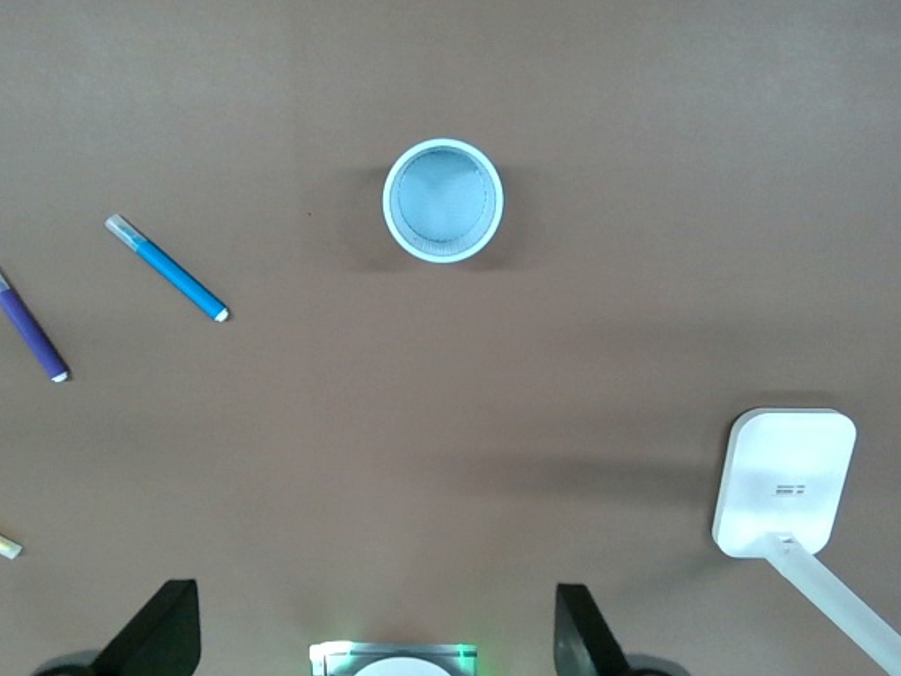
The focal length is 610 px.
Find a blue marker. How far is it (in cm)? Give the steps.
Location: (124, 230)
Edges: (110, 218), (226, 318)
Size in the image = sqrt((226 - 110)^2 + (318 - 218)^2) = 153 px
Physical size: about 13.6 cm
Distance from the camera = focal length * physical size / size in the image = 610 * 13.6 / 153 = 54.2 cm
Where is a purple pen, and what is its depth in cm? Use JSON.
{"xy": [5, 296], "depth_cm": 56.8}
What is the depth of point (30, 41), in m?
0.505
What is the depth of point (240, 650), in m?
0.711
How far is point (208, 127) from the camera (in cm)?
52.6
